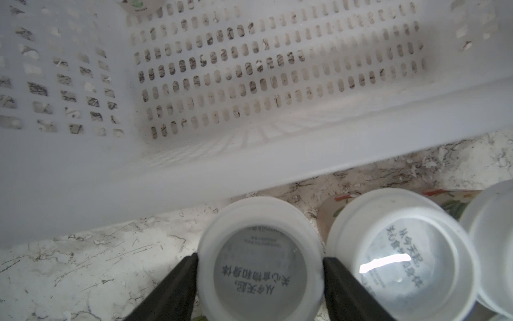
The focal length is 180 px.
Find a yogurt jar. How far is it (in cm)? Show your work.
Location: (261, 281)
Edge pixels: (198, 258), (322, 258)
Apparent size = 322 − 198 = 124 px
Real size ≈ 6.0 cm
Depth = focal length × real size / apparent size = 180 × 6.0 / 124 = 8.7 cm
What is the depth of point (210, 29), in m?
0.159
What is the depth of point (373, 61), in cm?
16.1
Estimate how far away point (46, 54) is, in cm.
11.1
